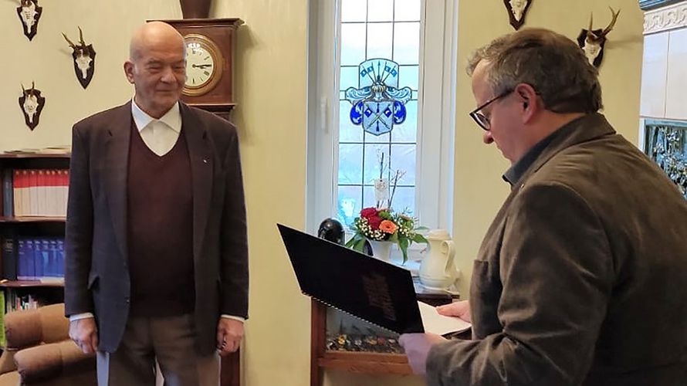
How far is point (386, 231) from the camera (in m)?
2.64
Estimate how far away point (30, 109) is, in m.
2.85
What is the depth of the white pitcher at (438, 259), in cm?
253.5
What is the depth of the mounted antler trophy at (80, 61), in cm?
279.7
